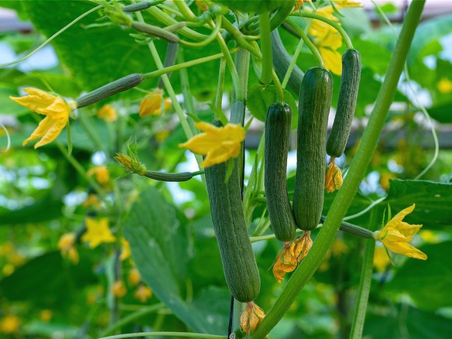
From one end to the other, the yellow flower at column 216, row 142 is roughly 1.6 in.
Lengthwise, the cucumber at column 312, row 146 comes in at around 4.1 in.
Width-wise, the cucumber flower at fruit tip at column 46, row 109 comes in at 1.6 in.
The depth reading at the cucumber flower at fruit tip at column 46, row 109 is 22.7 in.
